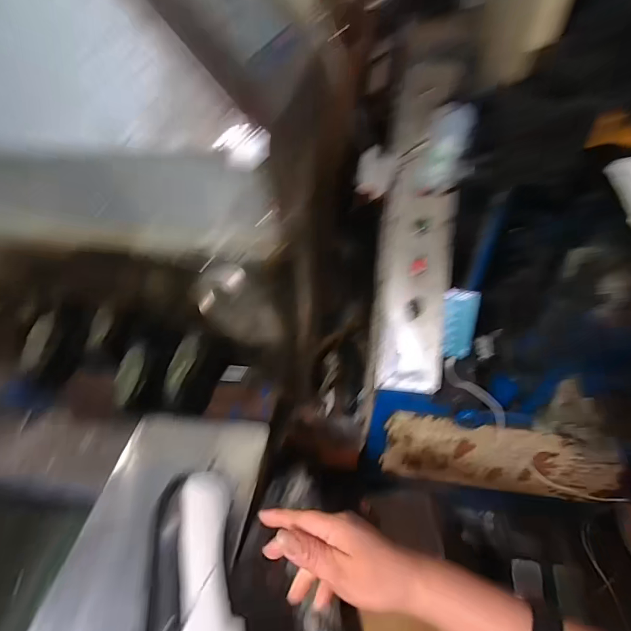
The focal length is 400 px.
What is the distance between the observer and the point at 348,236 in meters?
1.541

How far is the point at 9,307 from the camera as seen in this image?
0.792 meters

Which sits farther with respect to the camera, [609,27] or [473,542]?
[473,542]

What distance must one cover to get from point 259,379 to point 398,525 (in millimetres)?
649

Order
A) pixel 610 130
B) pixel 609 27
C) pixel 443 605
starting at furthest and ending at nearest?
pixel 610 130 → pixel 609 27 → pixel 443 605

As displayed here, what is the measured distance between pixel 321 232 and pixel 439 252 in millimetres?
742

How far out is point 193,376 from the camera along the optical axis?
0.735 m

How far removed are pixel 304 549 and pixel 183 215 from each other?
1.343 ft

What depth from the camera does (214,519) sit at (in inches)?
15.12

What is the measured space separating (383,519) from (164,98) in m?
1.157

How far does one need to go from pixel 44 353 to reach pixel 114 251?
0.379m

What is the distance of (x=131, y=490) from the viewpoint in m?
0.563

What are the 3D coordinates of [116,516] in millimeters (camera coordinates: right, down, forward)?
(-272, 274, 540)

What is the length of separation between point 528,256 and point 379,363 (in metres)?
0.456

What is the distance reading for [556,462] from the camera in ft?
2.998

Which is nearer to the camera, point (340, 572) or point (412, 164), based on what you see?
point (340, 572)

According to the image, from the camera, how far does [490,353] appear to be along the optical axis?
931 millimetres

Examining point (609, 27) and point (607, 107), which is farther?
point (607, 107)

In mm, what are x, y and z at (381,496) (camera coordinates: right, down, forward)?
(195, 535, 1173)

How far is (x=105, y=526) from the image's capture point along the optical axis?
21.02 inches

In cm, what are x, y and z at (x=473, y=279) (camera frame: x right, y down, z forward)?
(33.8, -7.8, 84.6)

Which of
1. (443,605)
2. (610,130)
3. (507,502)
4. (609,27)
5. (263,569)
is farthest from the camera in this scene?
(507,502)

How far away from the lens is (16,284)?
76.2cm
